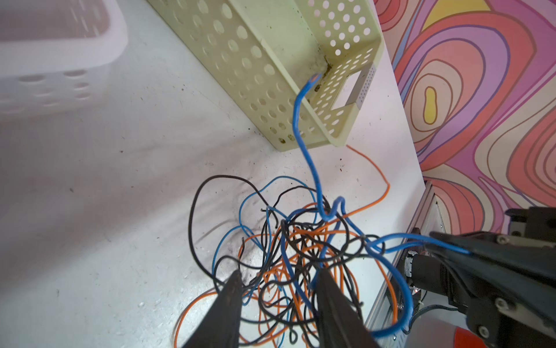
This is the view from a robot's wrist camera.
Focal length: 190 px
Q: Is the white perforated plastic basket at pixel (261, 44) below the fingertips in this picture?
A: no
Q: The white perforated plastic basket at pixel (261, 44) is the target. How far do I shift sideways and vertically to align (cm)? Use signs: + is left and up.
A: 1.1, 10.1
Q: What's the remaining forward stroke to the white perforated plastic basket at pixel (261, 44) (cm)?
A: 9.6
